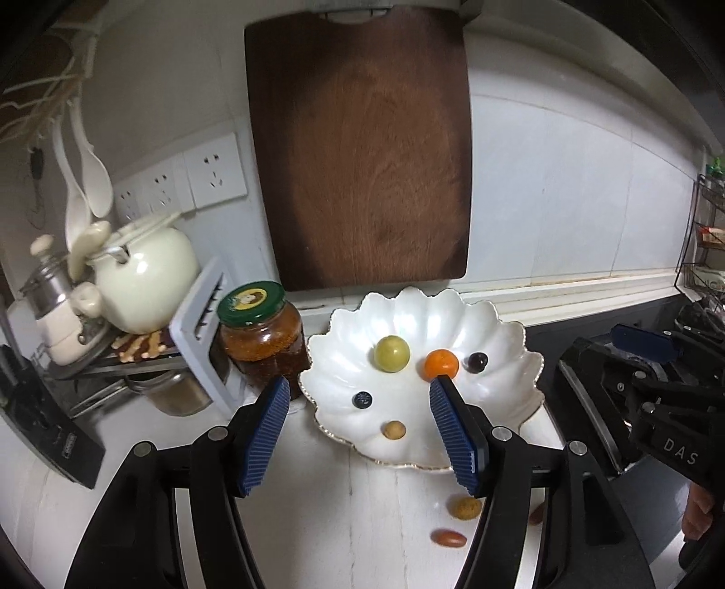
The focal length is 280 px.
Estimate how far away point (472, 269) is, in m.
0.421
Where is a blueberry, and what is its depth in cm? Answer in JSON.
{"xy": [363, 400], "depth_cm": 32.2}
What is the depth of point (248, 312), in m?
0.274
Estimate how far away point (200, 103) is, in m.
0.252
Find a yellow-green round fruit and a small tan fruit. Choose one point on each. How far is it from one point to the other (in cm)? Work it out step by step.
Yellow-green round fruit: pixel (391, 354), depth ≈ 35.1 cm
Small tan fruit: pixel (393, 429), depth ≈ 27.7 cm
Offset across the image ≈ 7.2 cm
Depth offset = 35.1 - 27.7 = 7.4 cm
Total distance = sqrt(offset across the image^2 + depth offset^2) = sqrt(7.2^2 + 7.4^2) = 10.3 cm
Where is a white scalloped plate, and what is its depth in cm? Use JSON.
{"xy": [521, 354], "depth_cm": 30.7}
